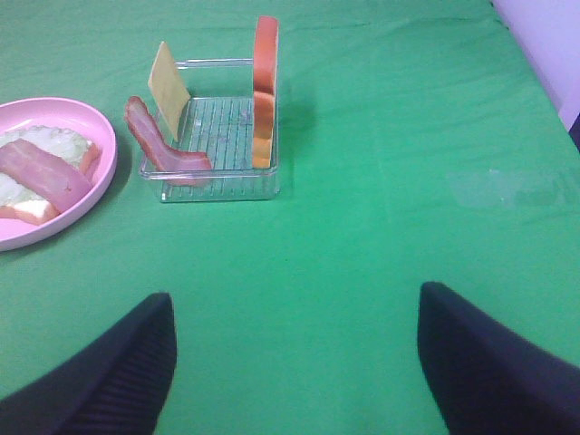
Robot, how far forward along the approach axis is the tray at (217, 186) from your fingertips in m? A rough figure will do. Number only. 0.33
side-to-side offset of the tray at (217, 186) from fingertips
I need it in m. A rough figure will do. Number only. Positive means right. -0.07
